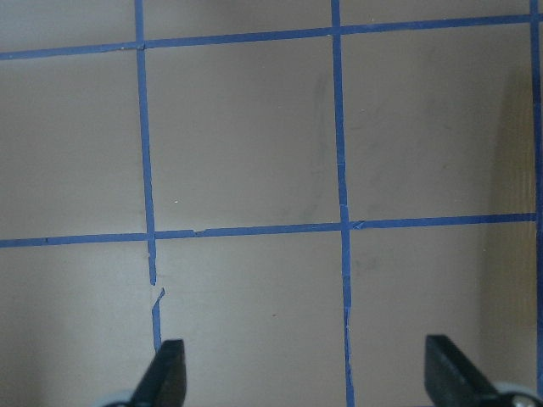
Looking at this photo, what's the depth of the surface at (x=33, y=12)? 0.486 metres
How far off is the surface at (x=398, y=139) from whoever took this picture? 0.475 metres
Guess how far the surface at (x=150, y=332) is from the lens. 0.506 metres
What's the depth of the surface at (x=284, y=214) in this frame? 0.488 metres
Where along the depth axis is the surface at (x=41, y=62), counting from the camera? 0.489 metres
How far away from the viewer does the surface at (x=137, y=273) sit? 0.501 metres
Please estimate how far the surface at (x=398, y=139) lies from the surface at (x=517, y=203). 0.163 metres
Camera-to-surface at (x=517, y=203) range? 0.474 metres
